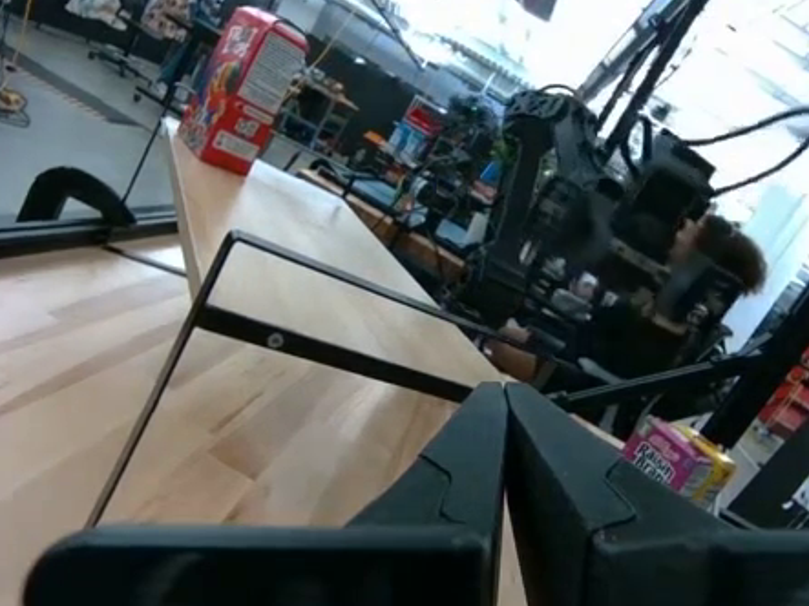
- the red box at (258, 57) left or right of hand: left
